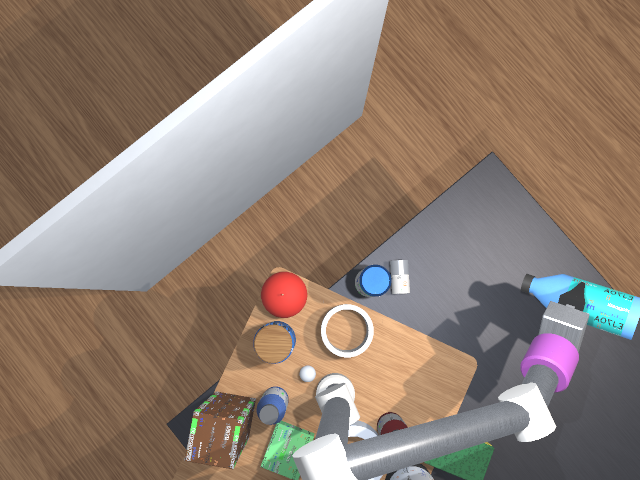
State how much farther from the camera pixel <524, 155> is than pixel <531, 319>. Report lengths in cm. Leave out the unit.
65.5
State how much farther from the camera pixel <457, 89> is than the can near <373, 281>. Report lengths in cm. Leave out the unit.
80.2
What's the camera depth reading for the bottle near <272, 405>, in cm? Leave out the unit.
95.2
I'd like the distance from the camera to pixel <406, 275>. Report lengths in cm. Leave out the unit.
108.0
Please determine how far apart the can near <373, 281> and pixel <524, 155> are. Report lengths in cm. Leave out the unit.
99.1
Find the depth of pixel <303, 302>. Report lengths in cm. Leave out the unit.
104.8
